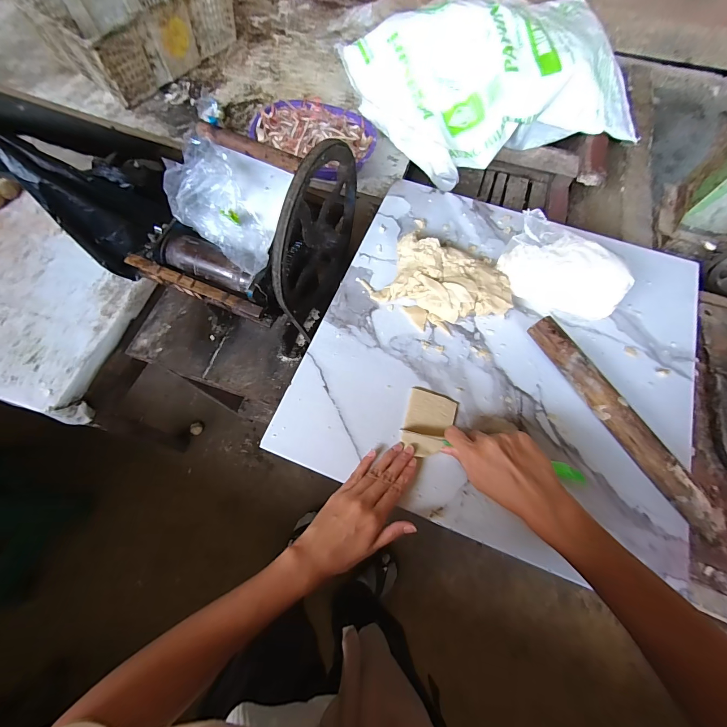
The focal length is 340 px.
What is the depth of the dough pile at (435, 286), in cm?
48.1
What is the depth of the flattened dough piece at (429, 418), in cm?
42.7
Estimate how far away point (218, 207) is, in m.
0.461
